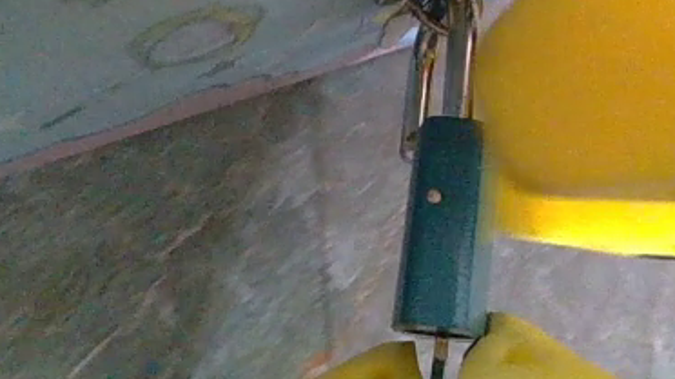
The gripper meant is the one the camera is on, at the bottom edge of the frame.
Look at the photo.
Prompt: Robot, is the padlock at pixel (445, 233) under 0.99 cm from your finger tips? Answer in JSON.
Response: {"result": false}

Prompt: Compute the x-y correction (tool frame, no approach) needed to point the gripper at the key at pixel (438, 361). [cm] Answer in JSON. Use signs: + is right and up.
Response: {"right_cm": 0.0, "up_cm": 0.9}

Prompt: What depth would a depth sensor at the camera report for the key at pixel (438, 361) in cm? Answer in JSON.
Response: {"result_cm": 8.3}

